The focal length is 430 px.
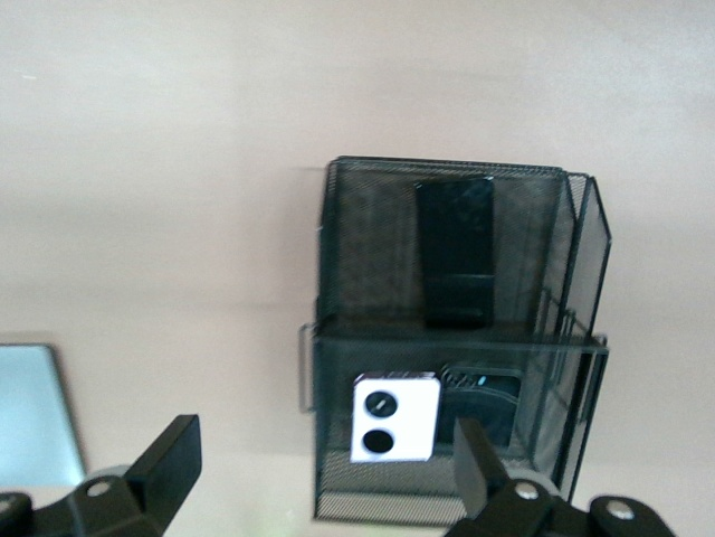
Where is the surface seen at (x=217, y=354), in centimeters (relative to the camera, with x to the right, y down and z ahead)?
(-17.7, 10.4, 53.5)

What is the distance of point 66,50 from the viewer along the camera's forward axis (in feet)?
1.420

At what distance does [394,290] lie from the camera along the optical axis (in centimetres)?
50.3

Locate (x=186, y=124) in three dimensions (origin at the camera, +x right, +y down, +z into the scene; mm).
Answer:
(-184, -153, 453)

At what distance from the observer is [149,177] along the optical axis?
0.470m

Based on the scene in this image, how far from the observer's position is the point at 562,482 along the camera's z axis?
41.6 centimetres

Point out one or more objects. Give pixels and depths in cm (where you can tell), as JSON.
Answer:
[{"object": "lavender phone", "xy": [391, 416], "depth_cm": 38.7}, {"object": "slab", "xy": [456, 252], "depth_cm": 46.6}, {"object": "flip phone", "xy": [483, 394]}]

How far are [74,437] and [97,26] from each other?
504mm

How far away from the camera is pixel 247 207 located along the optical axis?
47.9 centimetres

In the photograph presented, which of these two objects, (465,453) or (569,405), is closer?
(465,453)

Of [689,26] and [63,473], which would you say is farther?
[63,473]

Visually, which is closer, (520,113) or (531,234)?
(520,113)

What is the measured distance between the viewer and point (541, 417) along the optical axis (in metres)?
0.474

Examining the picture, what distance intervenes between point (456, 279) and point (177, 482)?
1.261 ft

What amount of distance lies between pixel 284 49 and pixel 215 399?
0.423 m

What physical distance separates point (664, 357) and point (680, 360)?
0.072ft

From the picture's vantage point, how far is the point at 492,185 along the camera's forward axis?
446 millimetres

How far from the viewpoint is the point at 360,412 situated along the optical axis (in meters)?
0.384
